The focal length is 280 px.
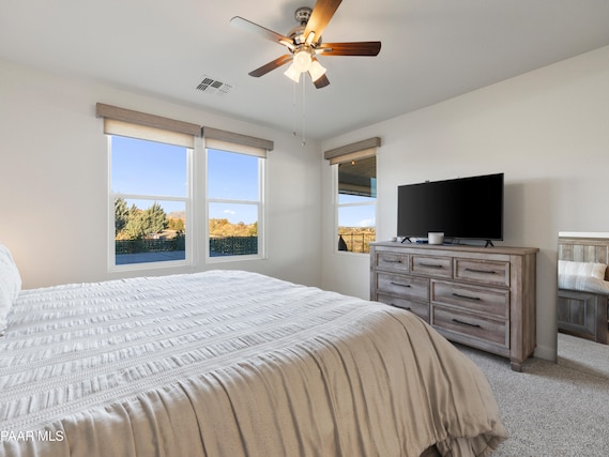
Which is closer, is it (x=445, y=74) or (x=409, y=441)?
(x=409, y=441)

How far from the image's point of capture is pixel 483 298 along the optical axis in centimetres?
250

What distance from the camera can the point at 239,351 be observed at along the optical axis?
95cm

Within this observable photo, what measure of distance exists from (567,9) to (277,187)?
3.24 m

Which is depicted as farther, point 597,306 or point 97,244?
point 97,244

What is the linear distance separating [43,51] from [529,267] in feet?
14.6

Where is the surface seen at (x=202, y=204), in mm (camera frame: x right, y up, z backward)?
(-1286, 295, -3492)

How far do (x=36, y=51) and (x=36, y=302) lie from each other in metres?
2.12

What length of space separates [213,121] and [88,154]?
55.9 inches

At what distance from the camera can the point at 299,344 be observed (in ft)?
3.27

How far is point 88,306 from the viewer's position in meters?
1.46

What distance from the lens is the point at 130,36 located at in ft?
6.85

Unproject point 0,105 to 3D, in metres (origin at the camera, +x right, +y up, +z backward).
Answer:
(-2.63, 1.06, -2.37)

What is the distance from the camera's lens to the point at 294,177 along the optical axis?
14.3ft

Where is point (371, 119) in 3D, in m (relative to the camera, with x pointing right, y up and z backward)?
(0.89, 1.45, -3.73)

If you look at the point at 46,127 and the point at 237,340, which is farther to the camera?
the point at 46,127

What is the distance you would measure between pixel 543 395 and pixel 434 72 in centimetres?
273

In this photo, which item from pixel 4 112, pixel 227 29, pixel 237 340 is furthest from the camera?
pixel 4 112

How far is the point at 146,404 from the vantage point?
68 cm

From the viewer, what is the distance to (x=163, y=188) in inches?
130

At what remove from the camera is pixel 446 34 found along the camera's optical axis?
2083mm

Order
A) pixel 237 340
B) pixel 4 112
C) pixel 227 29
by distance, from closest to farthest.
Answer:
pixel 237 340 < pixel 227 29 < pixel 4 112

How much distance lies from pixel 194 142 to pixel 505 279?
353 cm
